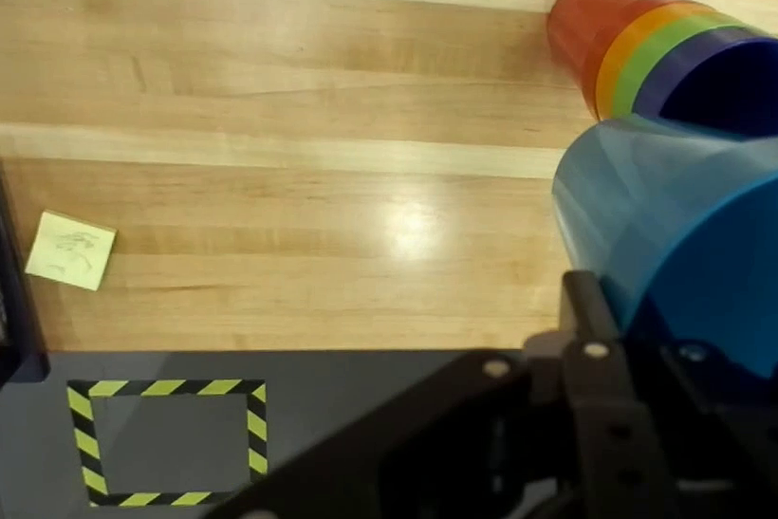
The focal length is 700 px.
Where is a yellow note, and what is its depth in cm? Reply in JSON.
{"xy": [70, 250], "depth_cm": 52.7}
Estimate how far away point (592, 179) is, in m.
0.198
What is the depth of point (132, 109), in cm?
49.5
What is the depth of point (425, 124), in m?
0.537
